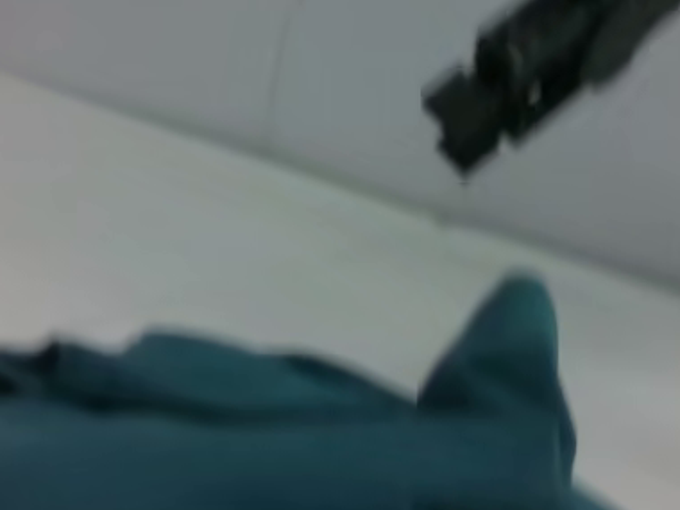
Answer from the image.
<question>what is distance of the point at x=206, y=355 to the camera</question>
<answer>39.3 centimetres.</answer>
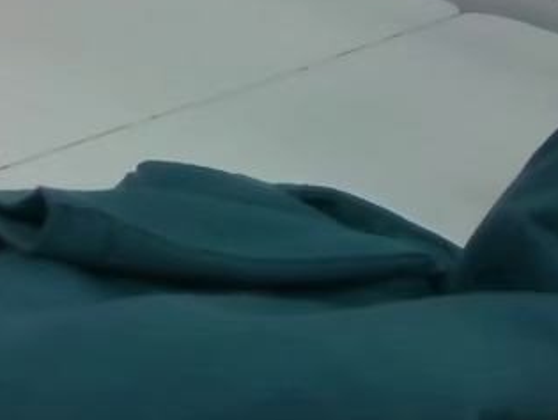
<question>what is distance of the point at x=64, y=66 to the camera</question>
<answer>56.1 centimetres.</answer>
